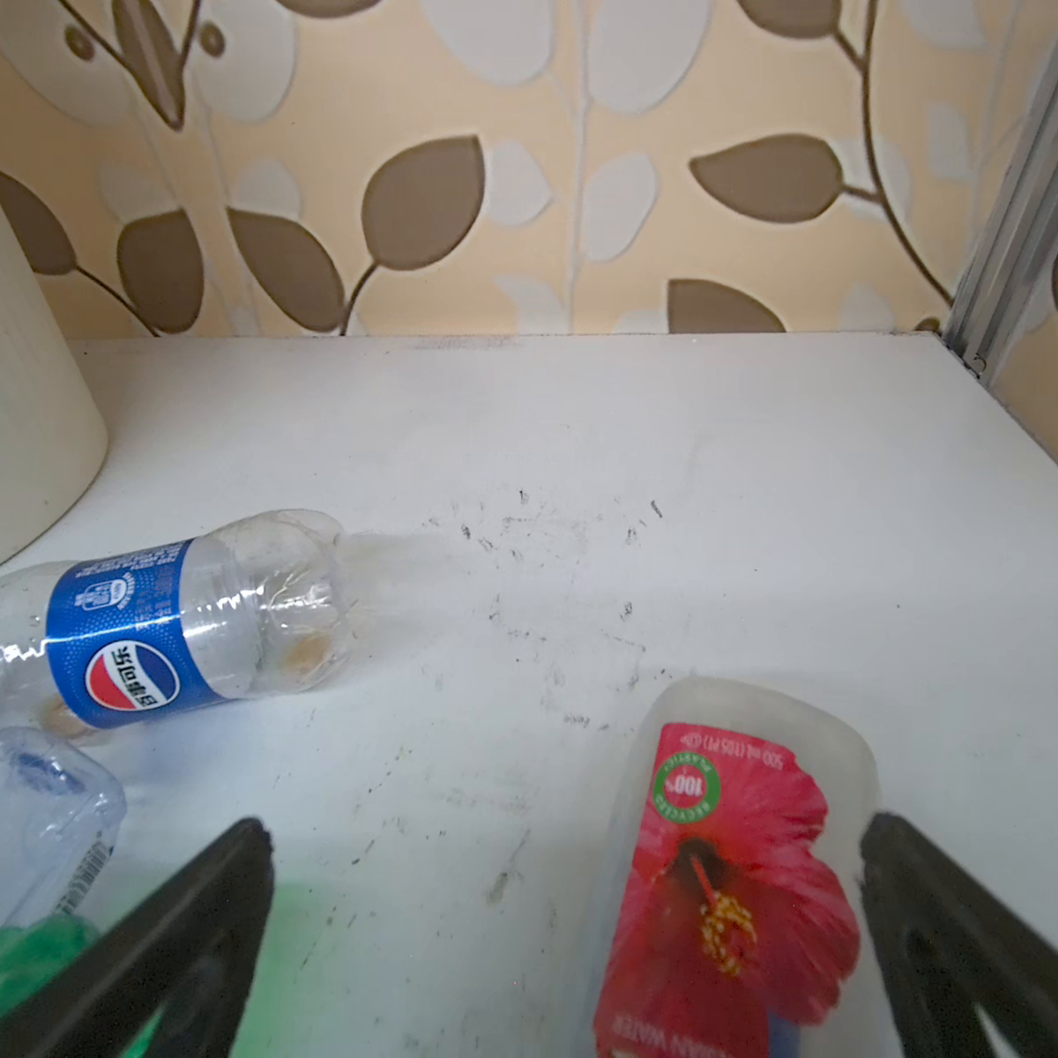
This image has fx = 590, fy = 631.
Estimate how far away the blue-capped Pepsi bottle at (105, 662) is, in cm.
18.7
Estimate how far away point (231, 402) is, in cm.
39.6
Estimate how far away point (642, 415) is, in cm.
37.4
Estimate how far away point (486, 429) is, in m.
0.367
